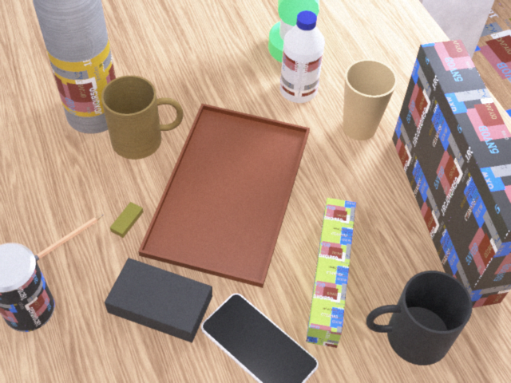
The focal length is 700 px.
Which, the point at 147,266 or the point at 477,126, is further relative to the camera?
the point at 147,266

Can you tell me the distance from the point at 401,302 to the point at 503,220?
15.6 cm

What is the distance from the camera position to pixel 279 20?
1.26 metres

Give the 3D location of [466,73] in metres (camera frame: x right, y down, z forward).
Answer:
(0.276, -0.155, 0.917)

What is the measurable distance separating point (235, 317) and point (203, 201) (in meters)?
0.19

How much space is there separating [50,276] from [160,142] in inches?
10.49

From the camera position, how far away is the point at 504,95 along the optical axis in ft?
7.68

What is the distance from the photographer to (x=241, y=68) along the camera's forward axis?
3.908 ft

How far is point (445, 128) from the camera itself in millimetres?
904

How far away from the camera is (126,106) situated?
108.2cm

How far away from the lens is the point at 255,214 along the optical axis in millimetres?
1020

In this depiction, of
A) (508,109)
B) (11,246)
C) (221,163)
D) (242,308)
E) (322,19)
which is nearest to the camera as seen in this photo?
(11,246)

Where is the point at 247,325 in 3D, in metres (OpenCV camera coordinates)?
(-0.011, 0.174, 0.915)

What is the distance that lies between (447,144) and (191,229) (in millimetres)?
371

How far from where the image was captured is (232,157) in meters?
1.08

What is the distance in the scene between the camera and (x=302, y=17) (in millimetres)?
1041

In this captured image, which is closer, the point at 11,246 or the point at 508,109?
the point at 11,246

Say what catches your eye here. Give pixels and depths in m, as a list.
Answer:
- tray (227,195): 1.037 m
- phone (258,343): 0.901 m
